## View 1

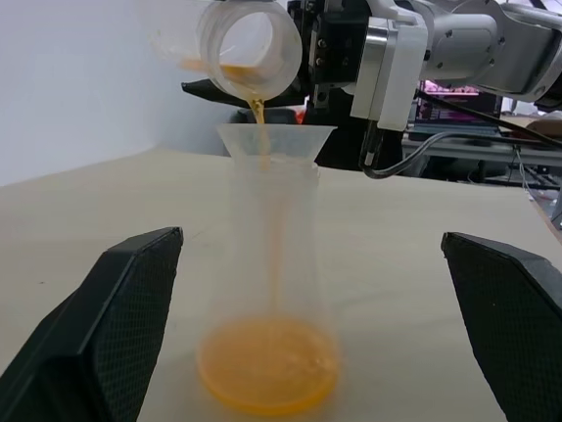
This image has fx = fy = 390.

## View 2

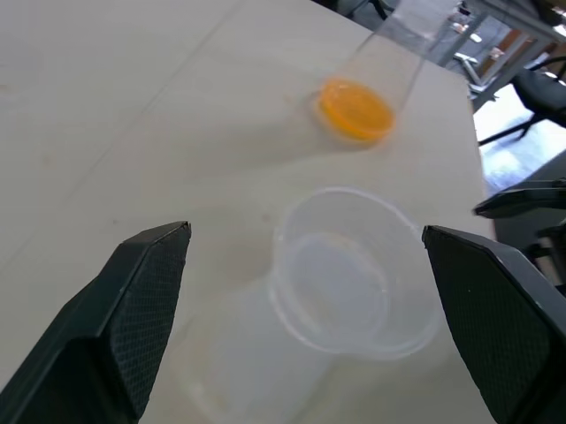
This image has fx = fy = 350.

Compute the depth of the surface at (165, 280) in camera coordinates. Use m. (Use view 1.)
0.088 m
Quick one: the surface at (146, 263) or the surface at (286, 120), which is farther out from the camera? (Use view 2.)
the surface at (286, 120)
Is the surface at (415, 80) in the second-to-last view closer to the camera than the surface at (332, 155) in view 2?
yes
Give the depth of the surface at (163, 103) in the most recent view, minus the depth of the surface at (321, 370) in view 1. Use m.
0.081 m
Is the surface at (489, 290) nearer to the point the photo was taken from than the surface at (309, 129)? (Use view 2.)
yes
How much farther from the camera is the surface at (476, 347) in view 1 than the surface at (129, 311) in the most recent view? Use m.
0.021 m
